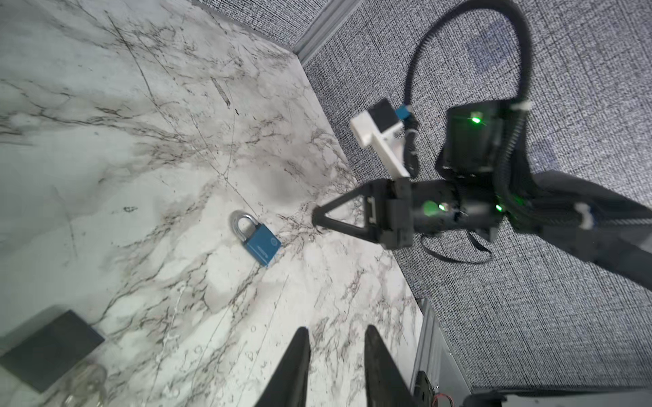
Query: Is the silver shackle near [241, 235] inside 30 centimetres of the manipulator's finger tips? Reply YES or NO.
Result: YES
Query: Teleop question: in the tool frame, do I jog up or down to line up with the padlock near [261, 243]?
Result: In the gripper frame, the vertical direction toward the padlock near [261, 243] is down.
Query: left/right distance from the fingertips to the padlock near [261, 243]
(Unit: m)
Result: Close to 0.085 metres to the left.
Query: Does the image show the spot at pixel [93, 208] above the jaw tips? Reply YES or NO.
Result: YES.
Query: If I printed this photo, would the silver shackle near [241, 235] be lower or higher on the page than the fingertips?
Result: In the photo, the silver shackle near [241, 235] appears higher than the fingertips.
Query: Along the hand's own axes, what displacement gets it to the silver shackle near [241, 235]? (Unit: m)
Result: The gripper should go 0.108 metres to the left, 0.058 metres down and 0.166 metres forward.
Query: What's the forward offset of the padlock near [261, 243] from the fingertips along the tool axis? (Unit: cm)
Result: Roughly 16.4 centimetres.
